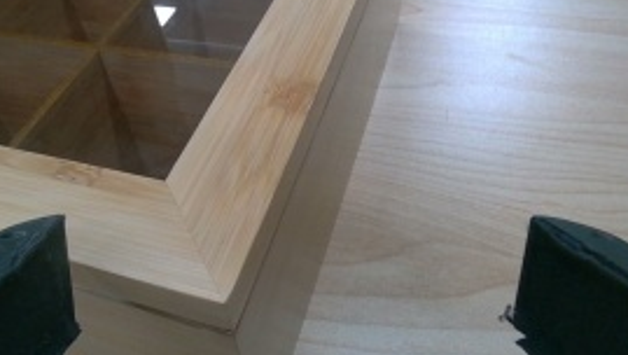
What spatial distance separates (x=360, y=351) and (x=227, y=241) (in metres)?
0.09

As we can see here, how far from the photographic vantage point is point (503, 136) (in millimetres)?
237

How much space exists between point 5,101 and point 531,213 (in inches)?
8.34

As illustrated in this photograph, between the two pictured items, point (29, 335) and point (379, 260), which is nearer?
point (29, 335)

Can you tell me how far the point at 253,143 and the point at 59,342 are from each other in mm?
58

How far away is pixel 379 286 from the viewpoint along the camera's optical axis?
18.8cm

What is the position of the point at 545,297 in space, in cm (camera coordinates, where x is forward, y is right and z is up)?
(8.8, 3.8, -2.0)

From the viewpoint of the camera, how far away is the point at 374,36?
0.21 m

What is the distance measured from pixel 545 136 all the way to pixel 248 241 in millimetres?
182

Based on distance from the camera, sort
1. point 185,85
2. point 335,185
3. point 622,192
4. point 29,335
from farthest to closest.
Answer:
point 622,192
point 335,185
point 185,85
point 29,335

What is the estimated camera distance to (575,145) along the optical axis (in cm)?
23.3

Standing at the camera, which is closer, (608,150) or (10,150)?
(10,150)

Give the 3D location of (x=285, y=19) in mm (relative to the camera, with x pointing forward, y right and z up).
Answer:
(147, -8, 45)

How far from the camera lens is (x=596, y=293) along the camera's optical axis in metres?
0.08

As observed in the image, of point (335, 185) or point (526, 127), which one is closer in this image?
point (335, 185)

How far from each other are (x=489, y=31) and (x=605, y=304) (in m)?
0.24

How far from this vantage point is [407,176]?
0.732 ft

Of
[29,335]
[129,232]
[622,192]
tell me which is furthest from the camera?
[622,192]

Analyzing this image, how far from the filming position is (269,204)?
0.10m

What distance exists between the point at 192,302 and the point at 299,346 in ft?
0.29

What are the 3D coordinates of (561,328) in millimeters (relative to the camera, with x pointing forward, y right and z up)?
(85, 39, -24)

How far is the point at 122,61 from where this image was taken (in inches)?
6.37

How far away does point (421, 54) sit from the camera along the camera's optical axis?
10.90 inches
